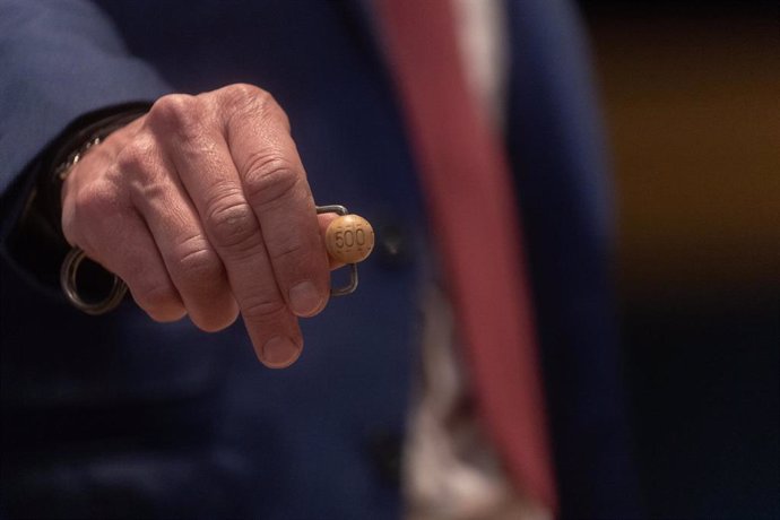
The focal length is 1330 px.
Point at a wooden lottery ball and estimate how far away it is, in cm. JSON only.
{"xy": [349, 239], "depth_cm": 50.2}
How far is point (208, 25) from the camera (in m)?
0.68
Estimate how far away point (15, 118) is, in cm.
58.8
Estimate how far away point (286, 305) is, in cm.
52.3
